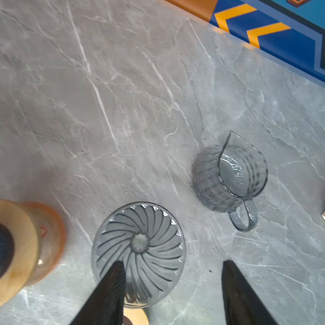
In the gripper's forward direction, the gap from the tips to the wooden collar located at (18, 231) measures 8.9 cm.
Compared with the jaws, the wooden collar located at (18, 231) is off to the left.
